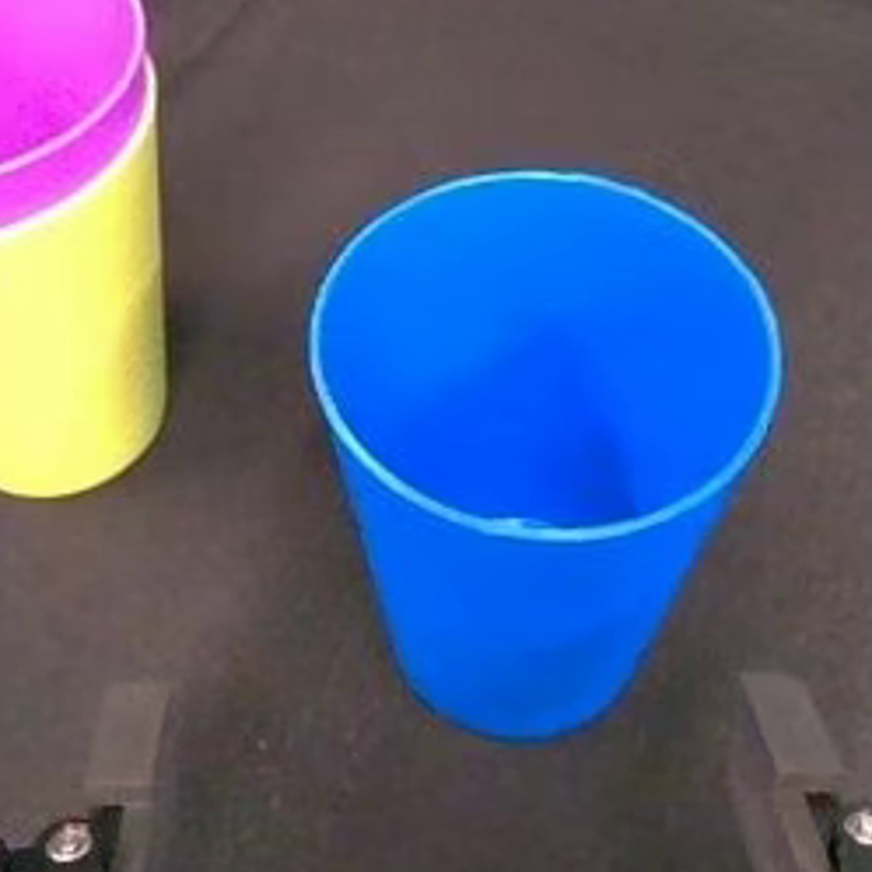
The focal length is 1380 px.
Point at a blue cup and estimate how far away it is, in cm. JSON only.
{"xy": [544, 355], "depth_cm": 23.1}
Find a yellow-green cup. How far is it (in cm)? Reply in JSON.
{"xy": [22, 330], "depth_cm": 22.2}
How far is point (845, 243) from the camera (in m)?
0.306
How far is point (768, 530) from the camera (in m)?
0.259
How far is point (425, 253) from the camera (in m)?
0.211
